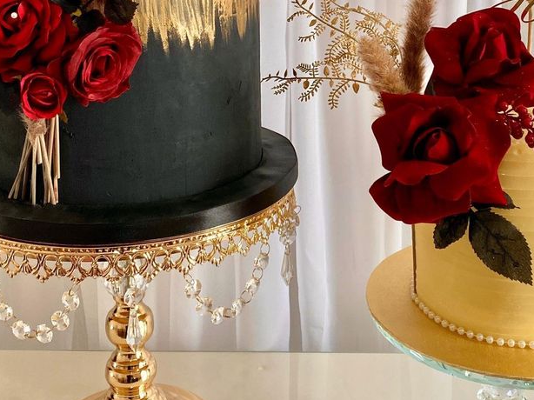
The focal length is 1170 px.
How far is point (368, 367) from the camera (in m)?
1.065
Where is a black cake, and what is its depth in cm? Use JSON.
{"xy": [168, 88], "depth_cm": 78.8}
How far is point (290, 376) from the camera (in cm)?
105.0
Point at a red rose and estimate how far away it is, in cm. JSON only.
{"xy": [437, 157], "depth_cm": 71.5}
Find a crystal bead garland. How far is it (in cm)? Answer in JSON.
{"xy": [254, 276], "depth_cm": 88.4}
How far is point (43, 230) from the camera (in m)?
0.760
